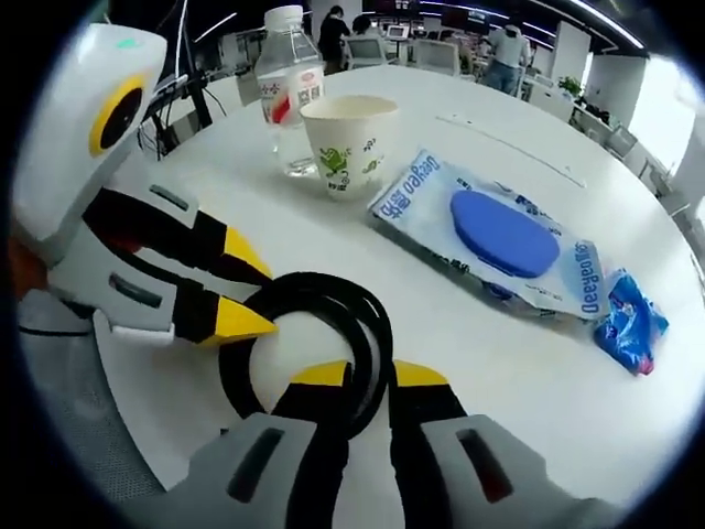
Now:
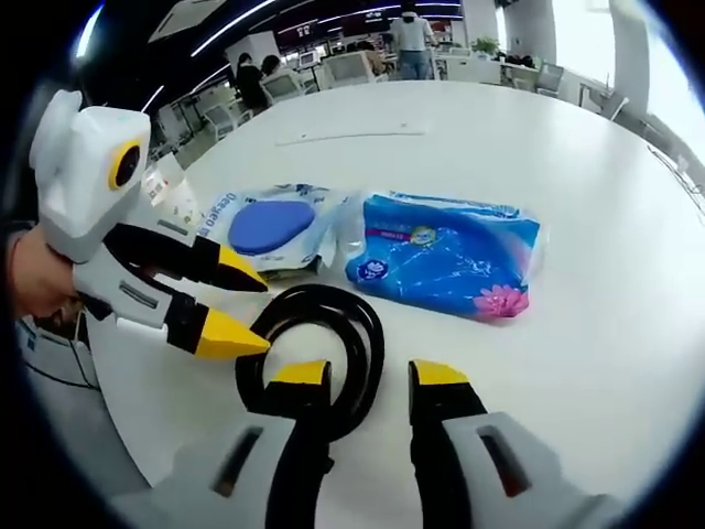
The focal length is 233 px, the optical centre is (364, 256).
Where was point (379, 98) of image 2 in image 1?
[517, 114]
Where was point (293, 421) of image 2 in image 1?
on the gripper
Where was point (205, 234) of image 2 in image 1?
[403, 202]
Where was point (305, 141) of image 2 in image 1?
[473, 130]
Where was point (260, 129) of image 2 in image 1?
[383, 85]
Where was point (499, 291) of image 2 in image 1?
[643, 359]
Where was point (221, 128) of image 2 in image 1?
hidden
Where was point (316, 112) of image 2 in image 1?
[455, 97]
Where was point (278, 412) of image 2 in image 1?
on the gripper
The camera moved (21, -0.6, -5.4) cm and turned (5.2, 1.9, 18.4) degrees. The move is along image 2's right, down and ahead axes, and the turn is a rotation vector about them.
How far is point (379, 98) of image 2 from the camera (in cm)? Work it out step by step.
Same point in image 1: (517, 114)
Lens distortion: too large to triangulate
Estimated depth ≈ 52.1 cm
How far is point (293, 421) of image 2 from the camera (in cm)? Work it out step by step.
Same point in image 1: it moves with the camera, so can't triangulate
Estimated depth ≈ 5.7 cm
